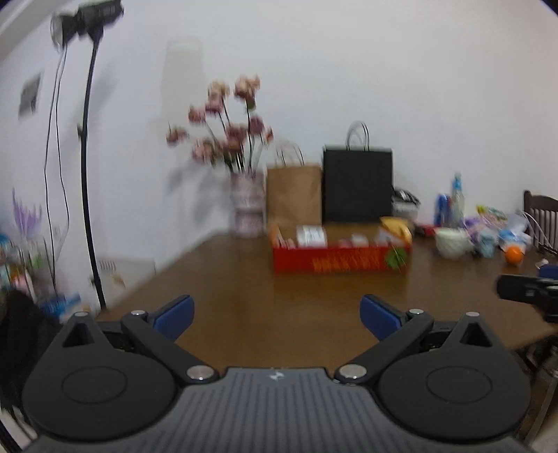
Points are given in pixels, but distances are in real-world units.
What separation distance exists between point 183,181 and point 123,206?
1.226 feet

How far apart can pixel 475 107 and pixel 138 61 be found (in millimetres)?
1652

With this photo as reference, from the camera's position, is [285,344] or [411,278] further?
[411,278]

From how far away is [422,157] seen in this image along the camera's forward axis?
0.940m

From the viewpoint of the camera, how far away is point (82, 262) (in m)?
1.235

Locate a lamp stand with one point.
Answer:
(84, 174)

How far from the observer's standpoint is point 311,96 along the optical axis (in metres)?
0.941

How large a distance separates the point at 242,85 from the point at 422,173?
0.787 m

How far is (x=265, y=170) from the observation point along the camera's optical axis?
1.025 metres

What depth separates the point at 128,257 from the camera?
118.8 cm

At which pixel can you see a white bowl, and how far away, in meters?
[451, 242], 0.632 meters

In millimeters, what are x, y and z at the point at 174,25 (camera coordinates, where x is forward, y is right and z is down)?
(908, -510, -1022)

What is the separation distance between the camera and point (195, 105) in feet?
3.267

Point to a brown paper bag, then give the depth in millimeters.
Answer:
[295, 194], 969 millimeters

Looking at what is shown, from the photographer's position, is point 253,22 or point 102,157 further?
point 102,157

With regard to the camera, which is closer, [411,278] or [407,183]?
[411,278]

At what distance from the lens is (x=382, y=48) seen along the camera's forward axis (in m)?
0.852

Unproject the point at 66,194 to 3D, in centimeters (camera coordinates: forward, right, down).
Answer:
(115.6, -125.5, -22.2)

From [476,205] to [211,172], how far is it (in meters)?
1.212

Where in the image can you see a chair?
[540, 216]

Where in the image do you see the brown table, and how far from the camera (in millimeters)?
[243, 278], 567 millimeters

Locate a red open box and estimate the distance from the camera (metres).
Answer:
(340, 260), 0.568 metres

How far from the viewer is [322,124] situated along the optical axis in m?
0.962
